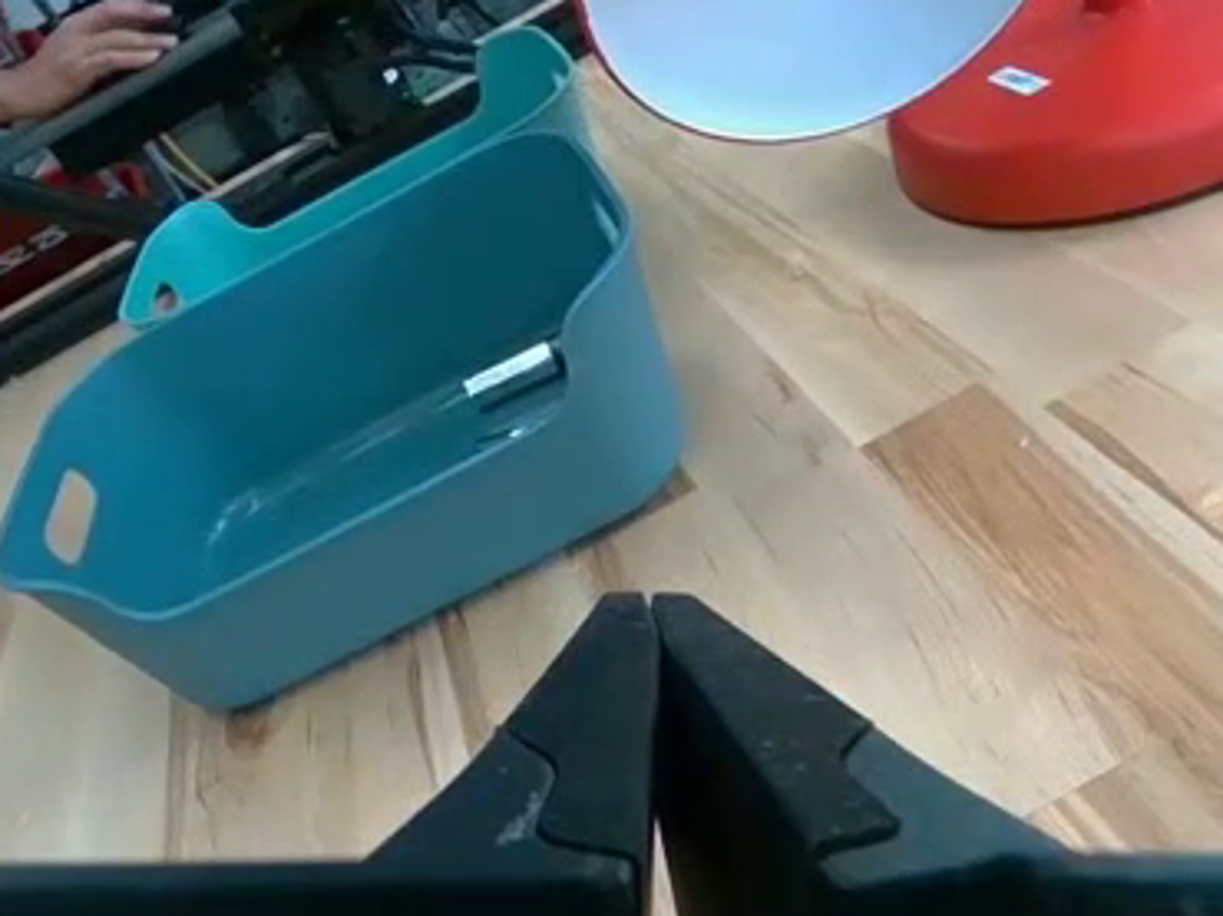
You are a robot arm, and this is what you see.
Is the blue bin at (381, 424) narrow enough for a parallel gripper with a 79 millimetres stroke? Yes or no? No
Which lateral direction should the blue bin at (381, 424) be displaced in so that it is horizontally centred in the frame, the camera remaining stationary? Right
